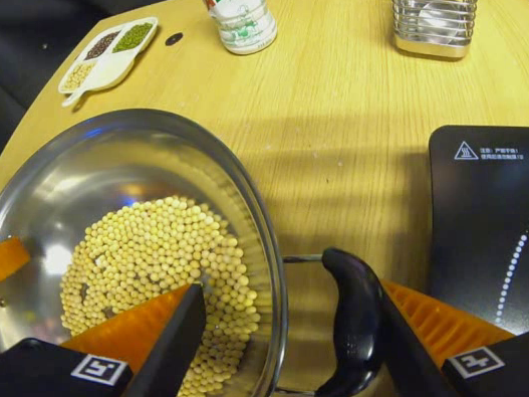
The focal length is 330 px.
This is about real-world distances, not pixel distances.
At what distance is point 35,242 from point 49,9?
2.142ft

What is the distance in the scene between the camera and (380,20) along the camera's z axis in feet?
0.978

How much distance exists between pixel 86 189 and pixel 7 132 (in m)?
0.780

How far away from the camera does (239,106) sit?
297 mm

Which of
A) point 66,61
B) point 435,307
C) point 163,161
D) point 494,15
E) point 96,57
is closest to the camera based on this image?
point 435,307

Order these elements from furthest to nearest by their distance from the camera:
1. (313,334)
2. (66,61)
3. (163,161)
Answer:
(66,61) → (163,161) → (313,334)

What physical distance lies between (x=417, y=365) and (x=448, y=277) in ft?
0.236

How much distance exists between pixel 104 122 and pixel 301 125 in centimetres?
16.1

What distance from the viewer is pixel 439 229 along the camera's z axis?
0.486 feet

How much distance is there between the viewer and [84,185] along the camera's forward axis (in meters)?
0.243

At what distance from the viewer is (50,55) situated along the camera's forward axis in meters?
0.614

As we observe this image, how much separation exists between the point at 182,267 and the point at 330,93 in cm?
20.8

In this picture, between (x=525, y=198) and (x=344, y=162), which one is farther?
(x=344, y=162)

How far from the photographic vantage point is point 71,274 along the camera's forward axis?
236mm

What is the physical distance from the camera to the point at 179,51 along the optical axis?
0.384m

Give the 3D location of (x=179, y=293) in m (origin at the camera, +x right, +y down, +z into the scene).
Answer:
(-0.040, 0.052, 0.142)

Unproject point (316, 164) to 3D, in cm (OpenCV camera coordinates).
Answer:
(4.0, -2.9, 24.4)

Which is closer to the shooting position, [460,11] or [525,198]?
[525,198]

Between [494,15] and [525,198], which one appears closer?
[525,198]

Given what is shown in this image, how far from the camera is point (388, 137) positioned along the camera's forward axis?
23.4 cm

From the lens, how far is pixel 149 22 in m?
0.415

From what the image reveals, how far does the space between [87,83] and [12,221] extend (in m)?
0.260

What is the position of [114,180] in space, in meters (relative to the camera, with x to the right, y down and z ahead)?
(-0.123, -0.013, 0.243)
